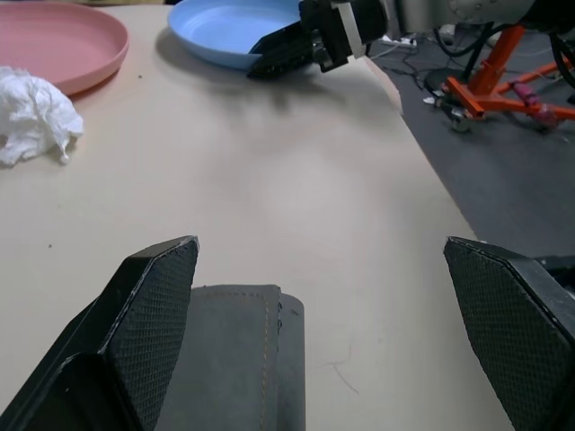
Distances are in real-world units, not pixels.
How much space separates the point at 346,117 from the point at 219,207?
0.529 ft

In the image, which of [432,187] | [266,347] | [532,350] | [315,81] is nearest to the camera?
[532,350]

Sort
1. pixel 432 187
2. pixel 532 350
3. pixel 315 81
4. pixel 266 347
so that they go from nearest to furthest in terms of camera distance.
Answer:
pixel 532 350 → pixel 266 347 → pixel 432 187 → pixel 315 81

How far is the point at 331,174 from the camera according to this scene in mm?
275

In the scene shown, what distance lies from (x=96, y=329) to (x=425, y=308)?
184mm

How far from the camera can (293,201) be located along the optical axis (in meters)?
0.25

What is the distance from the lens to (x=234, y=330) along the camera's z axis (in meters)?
0.15

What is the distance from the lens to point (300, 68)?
1.279ft

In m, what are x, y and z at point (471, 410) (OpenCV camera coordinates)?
(0.088, 0.093, 0.166)

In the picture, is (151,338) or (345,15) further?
(345,15)

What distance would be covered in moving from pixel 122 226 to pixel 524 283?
218mm

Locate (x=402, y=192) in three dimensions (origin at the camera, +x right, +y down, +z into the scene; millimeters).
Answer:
(87, -18, 268)

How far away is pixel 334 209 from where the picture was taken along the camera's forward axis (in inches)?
9.81

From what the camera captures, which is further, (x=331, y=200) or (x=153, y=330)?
(x=331, y=200)

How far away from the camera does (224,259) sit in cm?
21.4

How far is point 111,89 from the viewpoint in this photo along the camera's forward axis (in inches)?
13.11

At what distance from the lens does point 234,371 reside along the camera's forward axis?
14.0 centimetres

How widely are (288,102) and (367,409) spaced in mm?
269

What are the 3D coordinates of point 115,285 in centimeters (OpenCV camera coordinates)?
(-3.4, 1.4, 7.0)

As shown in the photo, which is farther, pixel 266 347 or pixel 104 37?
pixel 104 37

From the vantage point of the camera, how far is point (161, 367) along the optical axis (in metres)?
0.07

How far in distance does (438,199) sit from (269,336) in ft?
0.59

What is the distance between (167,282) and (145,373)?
20 mm
